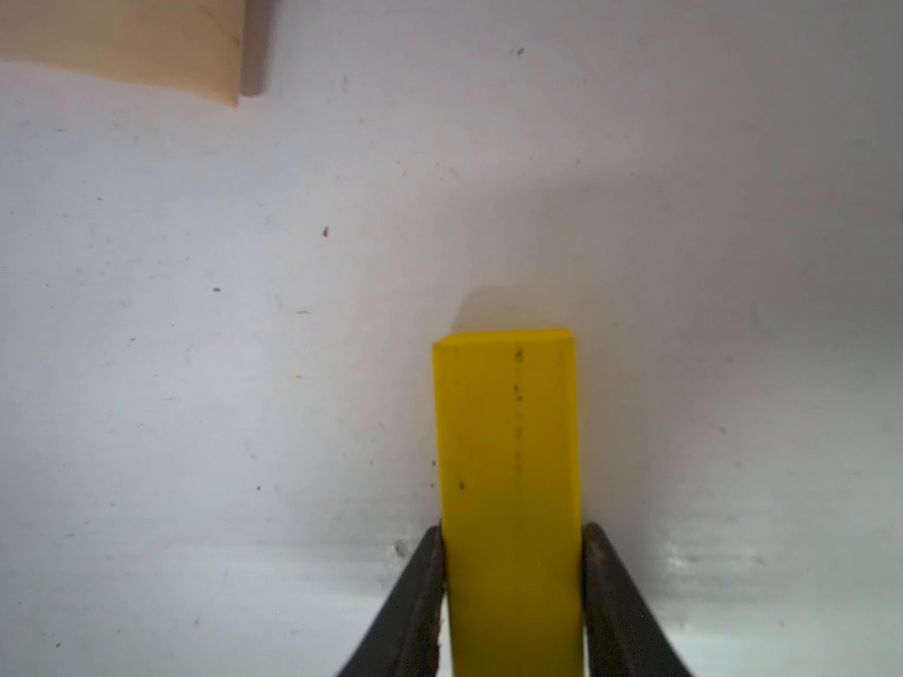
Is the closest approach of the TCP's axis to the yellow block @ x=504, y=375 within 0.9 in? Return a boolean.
False
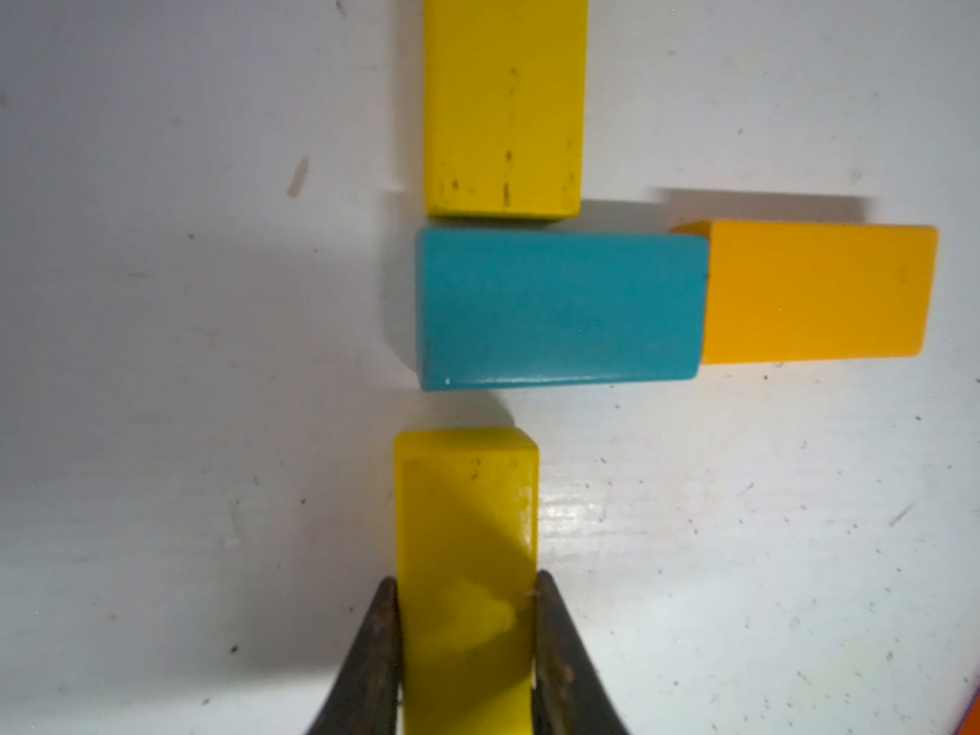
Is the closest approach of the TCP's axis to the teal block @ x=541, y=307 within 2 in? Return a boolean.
False
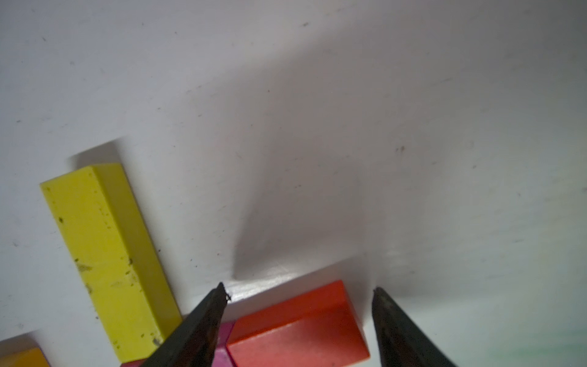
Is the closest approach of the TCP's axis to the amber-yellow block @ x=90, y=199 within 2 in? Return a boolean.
False
